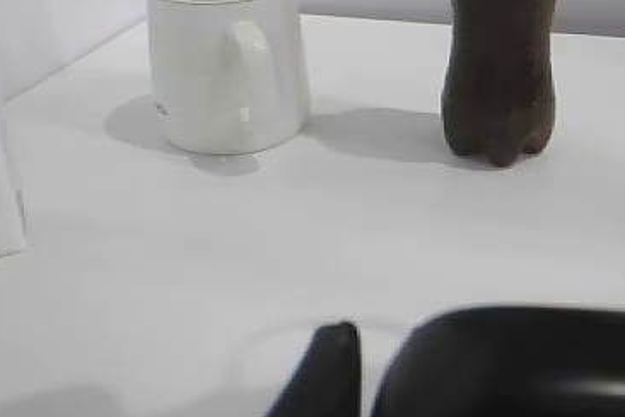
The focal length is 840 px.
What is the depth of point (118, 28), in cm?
68.1
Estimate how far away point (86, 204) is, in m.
0.432
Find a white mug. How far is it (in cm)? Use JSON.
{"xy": [227, 55], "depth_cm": 44.4}
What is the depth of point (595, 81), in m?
0.562
